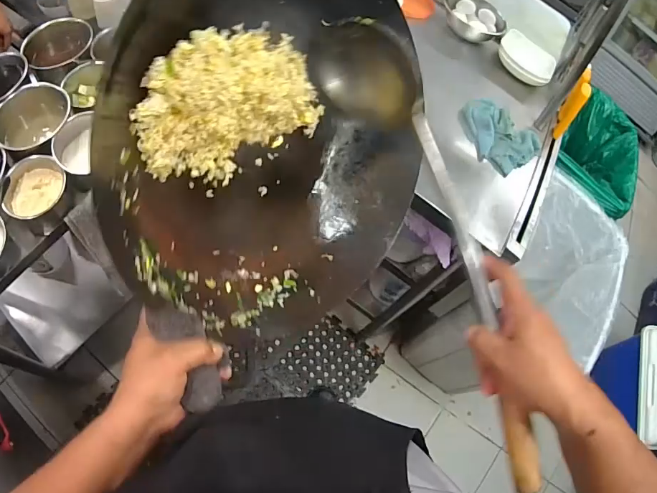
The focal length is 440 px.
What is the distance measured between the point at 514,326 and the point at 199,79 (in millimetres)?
347

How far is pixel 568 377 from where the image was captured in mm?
299

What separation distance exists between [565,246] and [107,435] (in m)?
1.193

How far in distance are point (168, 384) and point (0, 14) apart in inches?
44.35

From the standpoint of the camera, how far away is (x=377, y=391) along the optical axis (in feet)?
4.732

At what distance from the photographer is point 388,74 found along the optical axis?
46.4 cm

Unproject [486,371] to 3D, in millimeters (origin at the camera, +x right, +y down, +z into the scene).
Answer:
(136, 105, 347)

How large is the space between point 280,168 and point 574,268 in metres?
1.009

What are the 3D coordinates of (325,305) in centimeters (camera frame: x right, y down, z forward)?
(-0.3, 7.6, 57.3)

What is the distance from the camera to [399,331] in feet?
4.662

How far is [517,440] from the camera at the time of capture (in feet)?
1.073

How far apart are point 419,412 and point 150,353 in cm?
129.1

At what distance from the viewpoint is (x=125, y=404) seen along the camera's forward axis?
0.329m

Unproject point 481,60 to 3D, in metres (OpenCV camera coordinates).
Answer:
(0.378, -0.418, 0.933)

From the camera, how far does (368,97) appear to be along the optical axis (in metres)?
0.498

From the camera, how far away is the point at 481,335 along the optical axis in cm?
35.0

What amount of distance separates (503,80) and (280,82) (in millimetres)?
688

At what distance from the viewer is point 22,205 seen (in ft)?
1.922
